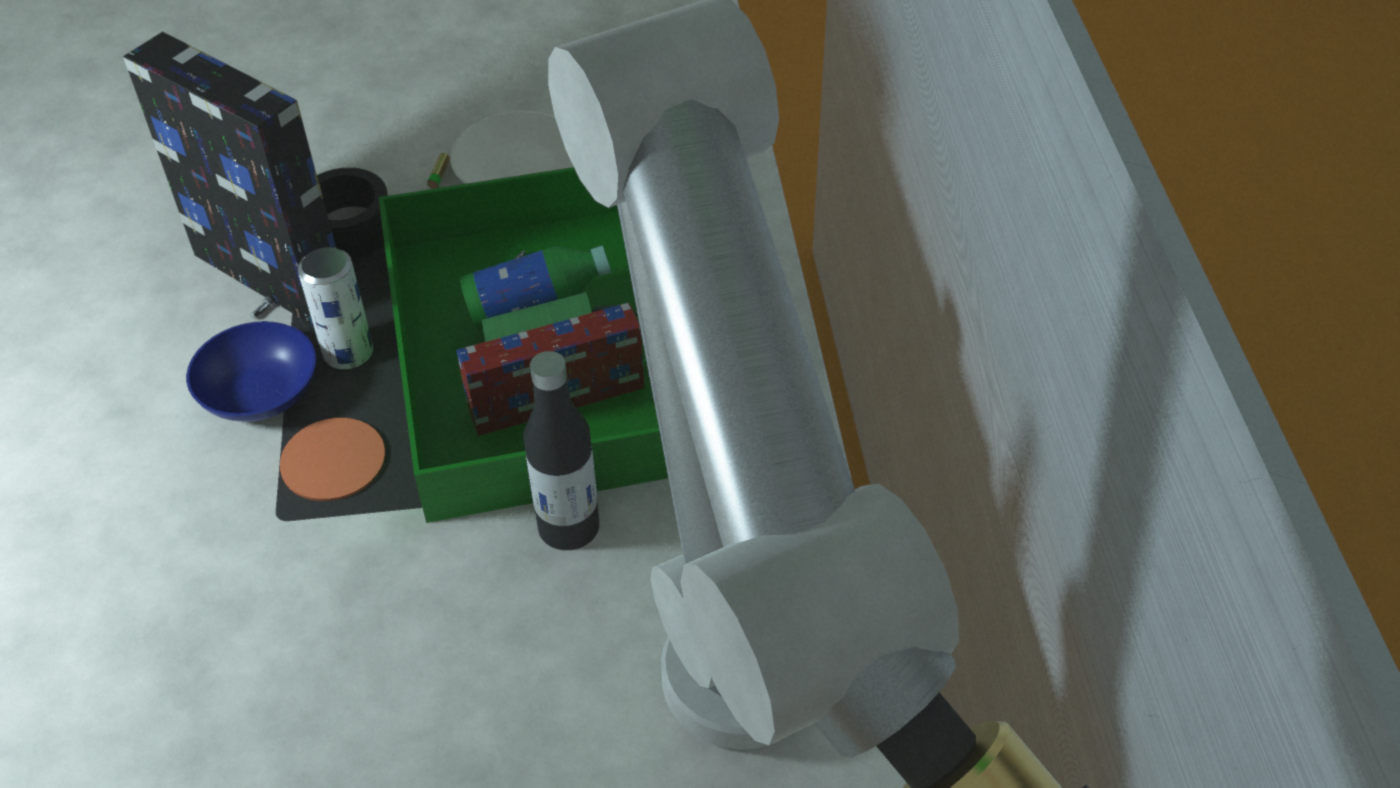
From the viewpoint of this photo, the surface at (237, 260) is 1.67 meters away.
Between the box near (233, 167) and the surface at (712, 543), the object deeper in the scene is the box near (233, 167).
The camera is separated from the bottle near (531, 281) by 1.59 meters.
Along the camera's viewing axis, the bowl near (251, 371) is 1.61 meters out.
Of the surface at (65, 197) and the surface at (794, 187), the one nearer the lens is the surface at (65, 197).
From the lens, the surface at (83, 405) is about 1.59 meters away.
The camera sees the surface at (229, 246) at a depth of 1.66 meters.
The surface at (233, 178) has a depth from the camera of 1.55 meters.
